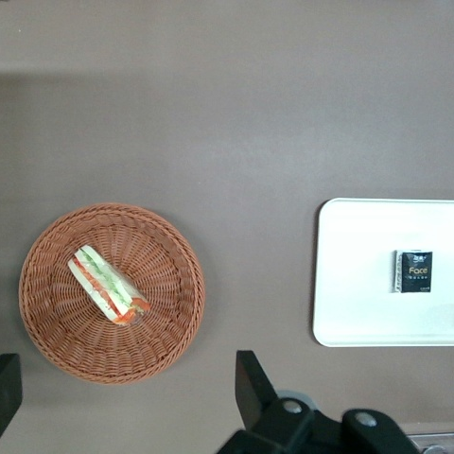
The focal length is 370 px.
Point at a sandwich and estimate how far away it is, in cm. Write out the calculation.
Location: (108, 285)
Opposite edges: (92, 300), (118, 273)
Size in the image = √((118 − 92)² + (300 − 273)²) = 37 px
Physical size ≈ 5.5 cm
Depth = focal length × physical size / size in the image = 370 × 5.5 / 37 = 55.0 cm
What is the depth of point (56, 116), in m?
0.61
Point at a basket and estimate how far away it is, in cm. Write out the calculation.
Location: (158, 323)
Opposite edges: (18, 293), (204, 293)
Size in the image = 204 − 18 = 186 px
Physical size ≈ 29.6 cm
Depth = focal length × physical size / size in the image = 370 × 29.6 / 186 = 58.9 cm
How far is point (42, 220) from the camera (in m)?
0.62
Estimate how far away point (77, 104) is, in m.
0.61
